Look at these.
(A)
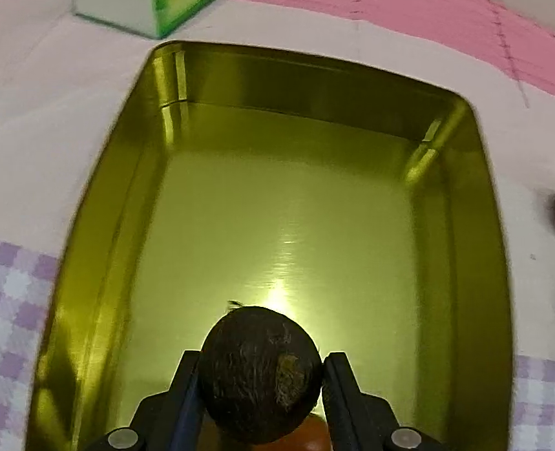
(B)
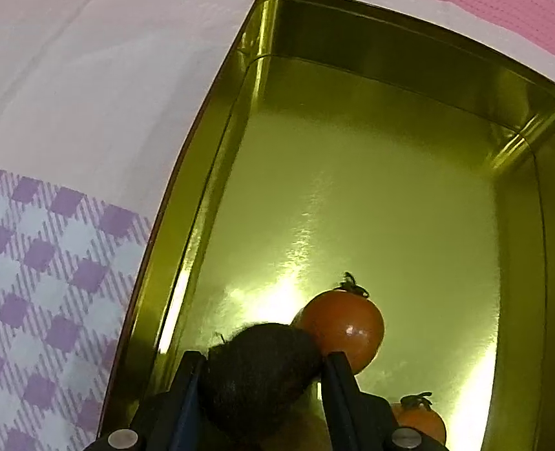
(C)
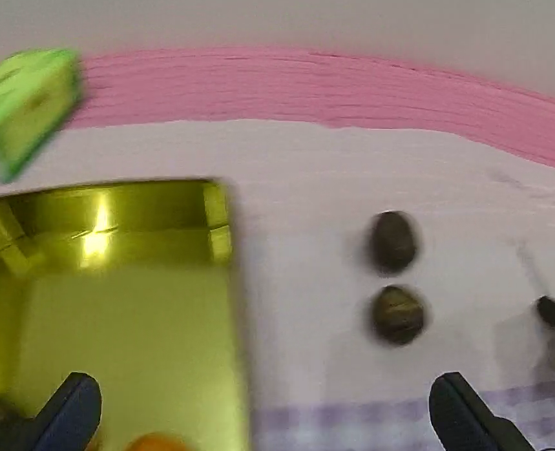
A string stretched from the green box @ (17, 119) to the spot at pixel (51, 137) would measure 5 cm.
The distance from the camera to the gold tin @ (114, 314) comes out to 22 cm.
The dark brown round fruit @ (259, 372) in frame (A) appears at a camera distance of 10 cm.
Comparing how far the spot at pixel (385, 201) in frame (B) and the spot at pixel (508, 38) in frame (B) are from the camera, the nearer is the spot at pixel (385, 201) in frame (B).
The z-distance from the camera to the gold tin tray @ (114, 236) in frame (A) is 17 cm.
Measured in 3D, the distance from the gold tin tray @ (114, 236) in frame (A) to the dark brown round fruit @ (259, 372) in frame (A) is 11 cm.
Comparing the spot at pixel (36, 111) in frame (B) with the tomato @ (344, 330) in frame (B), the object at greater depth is the spot at pixel (36, 111) in frame (B).
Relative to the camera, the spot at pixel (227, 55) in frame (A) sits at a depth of 19 cm.
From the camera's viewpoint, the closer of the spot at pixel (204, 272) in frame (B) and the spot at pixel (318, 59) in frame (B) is the spot at pixel (204, 272) in frame (B).
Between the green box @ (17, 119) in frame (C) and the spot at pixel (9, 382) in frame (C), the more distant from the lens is the green box @ (17, 119) in frame (C).
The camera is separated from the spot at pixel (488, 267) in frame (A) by 16 cm.
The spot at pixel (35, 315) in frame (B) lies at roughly 14 cm from the camera.
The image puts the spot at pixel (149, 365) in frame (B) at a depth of 12 cm.
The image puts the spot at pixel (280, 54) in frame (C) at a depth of 43 cm.
